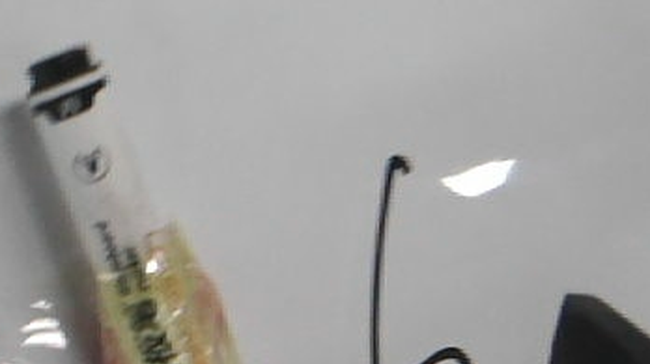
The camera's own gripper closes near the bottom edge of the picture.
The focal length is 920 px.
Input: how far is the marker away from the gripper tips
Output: about 8.0 cm
